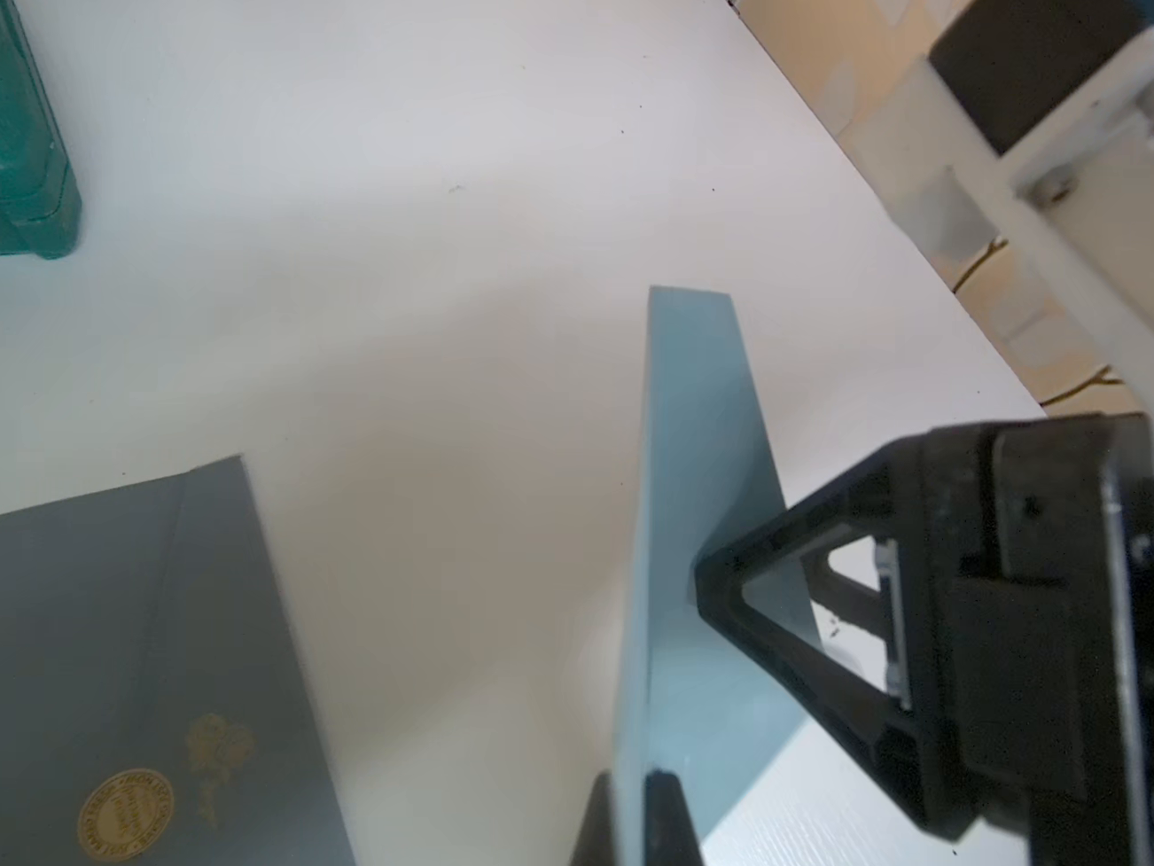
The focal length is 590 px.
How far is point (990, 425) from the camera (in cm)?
10.3
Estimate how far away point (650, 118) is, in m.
0.457
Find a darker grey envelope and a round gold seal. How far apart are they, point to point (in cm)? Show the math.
Darker grey envelope: at (81, 637), depth: about 20.9 cm
Round gold seal: at (128, 807), depth: about 19.5 cm
Difference in the image plane: about 5.6 cm
Depth difference = 20.9 - 19.5 = 1.4 cm
Total distance = sqrt(difference in the image plane^2 + depth difference^2) = sqrt(5.6^2 + 1.4^2) = 5.8 cm
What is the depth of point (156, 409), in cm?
24.7
